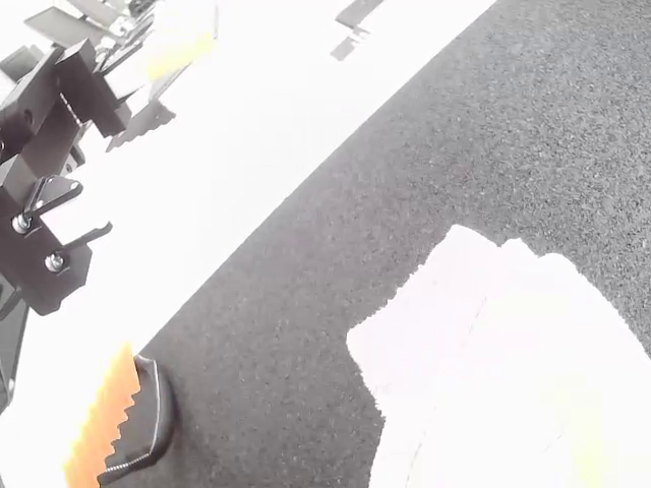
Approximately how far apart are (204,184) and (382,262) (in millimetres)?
329

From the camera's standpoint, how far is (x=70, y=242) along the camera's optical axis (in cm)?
17.7

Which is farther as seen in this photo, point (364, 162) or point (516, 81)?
point (364, 162)

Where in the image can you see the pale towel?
(458,347)

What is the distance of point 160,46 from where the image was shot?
24.6 cm

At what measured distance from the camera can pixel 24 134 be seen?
20.6cm

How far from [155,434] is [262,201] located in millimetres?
219

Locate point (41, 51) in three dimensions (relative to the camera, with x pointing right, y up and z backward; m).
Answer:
(-1.364, 0.952, -2.115)

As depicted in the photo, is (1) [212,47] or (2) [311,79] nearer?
(1) [212,47]

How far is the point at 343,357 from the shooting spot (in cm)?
30.4

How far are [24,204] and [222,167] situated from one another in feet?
1.407

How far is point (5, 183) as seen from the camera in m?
0.158

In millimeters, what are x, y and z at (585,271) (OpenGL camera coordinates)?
(112, -8, -226)

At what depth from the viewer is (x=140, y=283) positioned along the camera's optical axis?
0.577 m

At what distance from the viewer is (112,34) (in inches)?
108.72

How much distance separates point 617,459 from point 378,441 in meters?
0.124

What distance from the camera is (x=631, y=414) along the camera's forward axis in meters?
0.170

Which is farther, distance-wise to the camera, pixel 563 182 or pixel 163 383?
pixel 163 383
